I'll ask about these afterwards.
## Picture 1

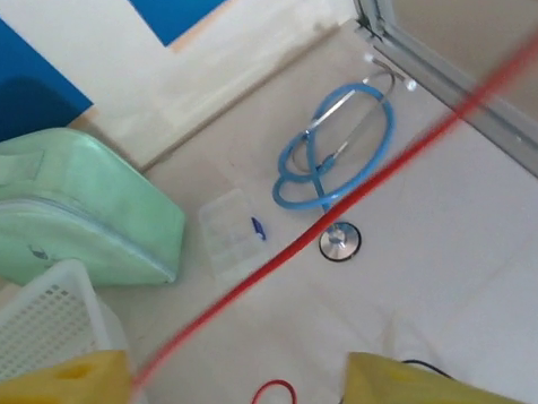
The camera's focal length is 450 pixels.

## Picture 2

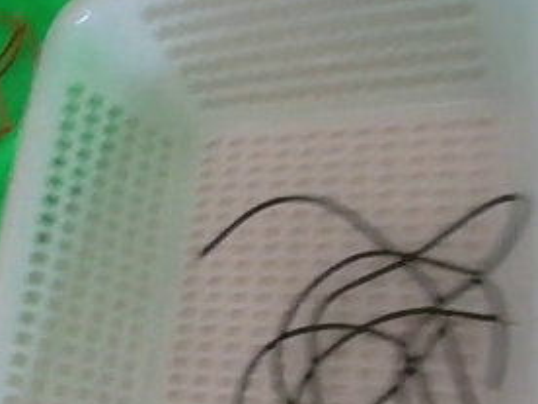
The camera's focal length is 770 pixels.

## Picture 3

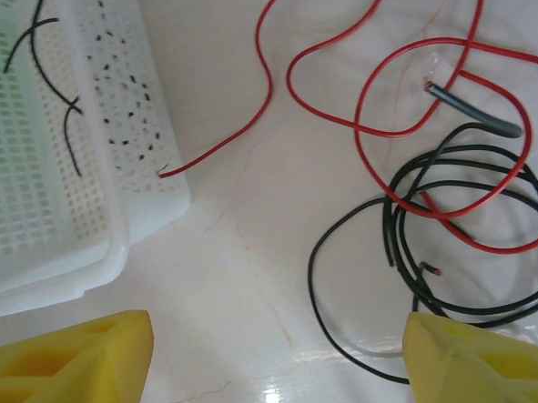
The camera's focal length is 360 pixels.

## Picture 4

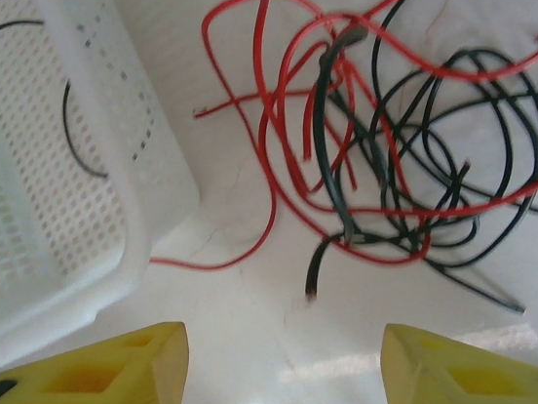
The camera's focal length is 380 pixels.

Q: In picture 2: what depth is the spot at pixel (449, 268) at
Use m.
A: About 0.376 m.
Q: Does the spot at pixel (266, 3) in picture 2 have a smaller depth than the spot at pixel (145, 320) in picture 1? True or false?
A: True.
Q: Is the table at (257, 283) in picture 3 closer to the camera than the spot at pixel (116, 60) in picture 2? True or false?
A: True.
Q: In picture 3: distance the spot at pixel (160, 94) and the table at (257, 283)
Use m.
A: About 0.176 m.
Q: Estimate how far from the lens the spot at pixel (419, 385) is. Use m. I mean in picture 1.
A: About 0.077 m.
